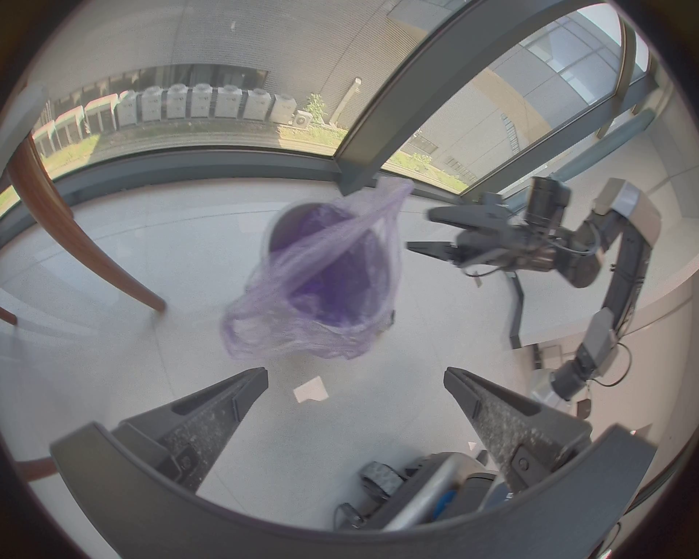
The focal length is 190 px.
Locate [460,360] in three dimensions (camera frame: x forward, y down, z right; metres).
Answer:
(0.787, 0.384, 0.533)

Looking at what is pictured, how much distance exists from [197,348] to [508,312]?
2.24 m

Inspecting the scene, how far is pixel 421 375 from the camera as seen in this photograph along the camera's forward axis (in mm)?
618

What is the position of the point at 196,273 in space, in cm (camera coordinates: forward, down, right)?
(35.3, -1.6, -34.3)

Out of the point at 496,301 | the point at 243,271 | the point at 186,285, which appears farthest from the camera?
the point at 496,301

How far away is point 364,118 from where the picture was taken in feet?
1.71

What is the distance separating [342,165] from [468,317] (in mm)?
1001

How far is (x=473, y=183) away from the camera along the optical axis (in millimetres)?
1388

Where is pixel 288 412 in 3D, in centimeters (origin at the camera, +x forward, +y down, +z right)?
(36.5, 30.1, -13.7)

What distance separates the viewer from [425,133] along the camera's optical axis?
27.21 inches

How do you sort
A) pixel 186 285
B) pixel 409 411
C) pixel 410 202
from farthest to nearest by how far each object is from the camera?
pixel 410 202 → pixel 409 411 → pixel 186 285

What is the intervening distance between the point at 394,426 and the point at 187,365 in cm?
58.6

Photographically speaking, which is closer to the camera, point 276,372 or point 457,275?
point 276,372

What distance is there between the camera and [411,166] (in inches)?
36.17

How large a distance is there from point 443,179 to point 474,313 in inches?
36.87

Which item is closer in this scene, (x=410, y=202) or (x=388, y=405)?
(x=388, y=405)

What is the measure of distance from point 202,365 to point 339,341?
0.31 metres

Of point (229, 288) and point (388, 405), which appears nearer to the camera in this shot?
point (229, 288)

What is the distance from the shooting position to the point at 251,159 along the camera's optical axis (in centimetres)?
47.0

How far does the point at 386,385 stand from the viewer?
52.8cm

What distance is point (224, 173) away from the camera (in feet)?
1.44

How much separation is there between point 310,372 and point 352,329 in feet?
0.85

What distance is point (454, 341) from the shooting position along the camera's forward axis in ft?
2.64
